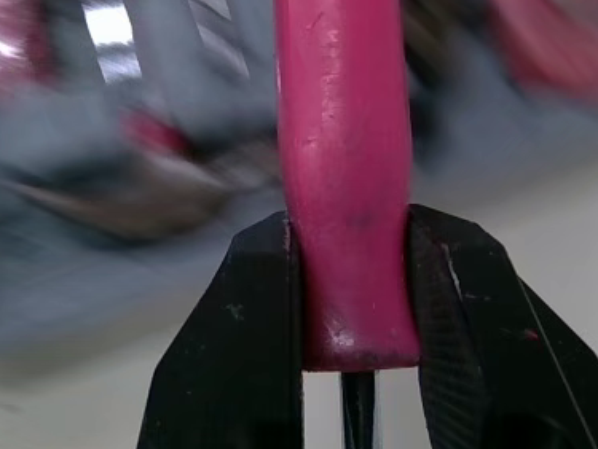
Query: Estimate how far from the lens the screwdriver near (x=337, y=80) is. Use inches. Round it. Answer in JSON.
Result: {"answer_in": 4}
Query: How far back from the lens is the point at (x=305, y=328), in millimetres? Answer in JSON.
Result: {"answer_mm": 87}
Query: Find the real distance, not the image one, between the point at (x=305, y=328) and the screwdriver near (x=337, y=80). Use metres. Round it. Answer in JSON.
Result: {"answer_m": 0.04}
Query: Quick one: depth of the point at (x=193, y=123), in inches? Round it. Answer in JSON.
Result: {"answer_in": 7}
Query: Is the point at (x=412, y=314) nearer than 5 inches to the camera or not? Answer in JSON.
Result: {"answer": true}
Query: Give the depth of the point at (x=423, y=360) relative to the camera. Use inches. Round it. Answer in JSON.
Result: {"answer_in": 3}
